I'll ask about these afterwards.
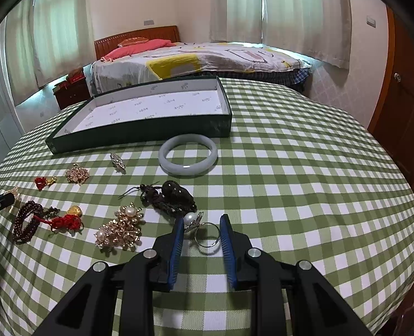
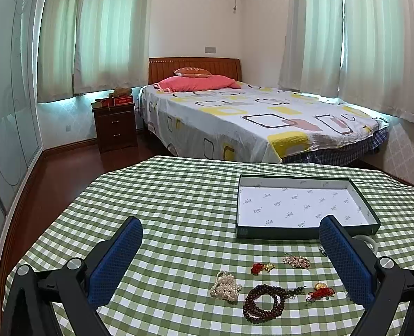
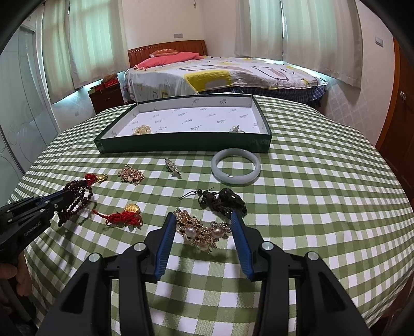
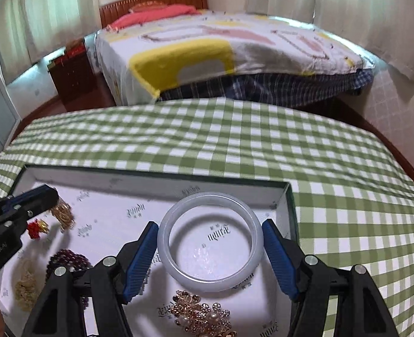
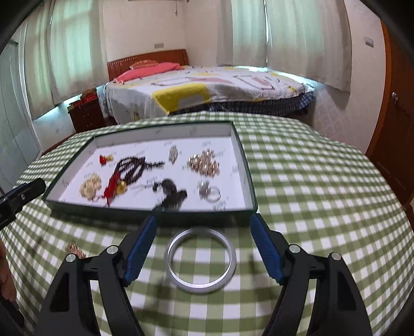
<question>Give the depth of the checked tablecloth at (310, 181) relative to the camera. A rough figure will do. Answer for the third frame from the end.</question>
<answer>Roughly 7 inches.</answer>
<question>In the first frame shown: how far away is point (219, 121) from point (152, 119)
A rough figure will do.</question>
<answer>~3 inches</answer>
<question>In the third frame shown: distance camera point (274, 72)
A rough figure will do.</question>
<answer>I'd say 32 inches.</answer>
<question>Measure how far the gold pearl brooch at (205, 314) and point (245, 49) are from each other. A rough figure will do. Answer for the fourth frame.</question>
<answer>Around 18 inches, point to point.</answer>
